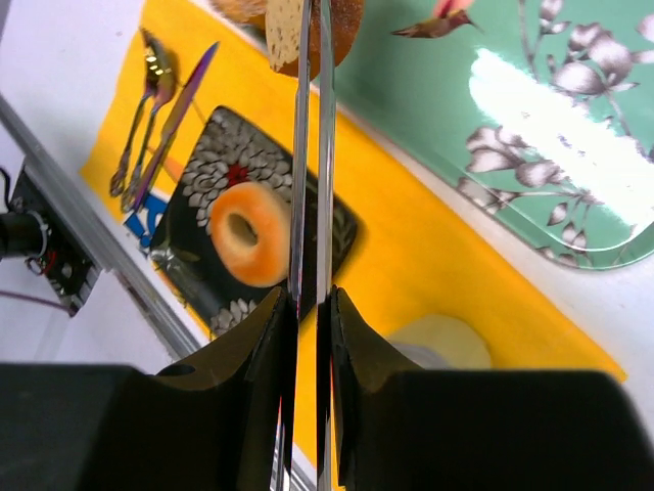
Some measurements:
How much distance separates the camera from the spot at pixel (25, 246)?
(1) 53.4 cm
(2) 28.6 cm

1

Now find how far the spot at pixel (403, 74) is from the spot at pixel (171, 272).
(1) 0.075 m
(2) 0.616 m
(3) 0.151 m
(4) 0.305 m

4

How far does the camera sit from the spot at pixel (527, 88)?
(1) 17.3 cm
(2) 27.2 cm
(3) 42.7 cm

2

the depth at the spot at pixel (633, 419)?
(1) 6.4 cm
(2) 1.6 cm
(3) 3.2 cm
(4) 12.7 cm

3

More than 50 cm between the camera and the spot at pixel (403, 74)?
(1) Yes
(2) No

2

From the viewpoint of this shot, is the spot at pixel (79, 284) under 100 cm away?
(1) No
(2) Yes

2

